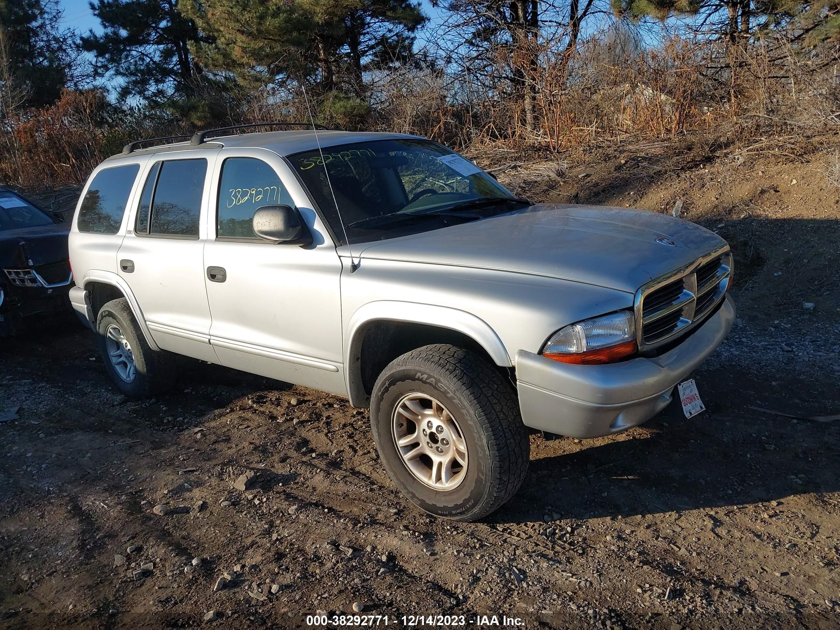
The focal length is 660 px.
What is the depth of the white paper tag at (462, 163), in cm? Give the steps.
Endpoints: (437, 158), (481, 171)
True size ≈ 32.5 cm
Apparent size = √((481 - 437)² + (171 - 158)²) = 46 px
Distance = focal length · true size / apparent size = 660 · 32.5 / 46 = 466.3 cm
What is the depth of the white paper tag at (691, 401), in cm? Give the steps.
Endpoints: (683, 382), (696, 415)
True size ≈ 17.5 cm
Apparent size = √((696 - 683)² + (415 - 382)²) = 35 px
Distance = focal length · true size / apparent size = 660 · 17.5 / 35 = 330.0 cm
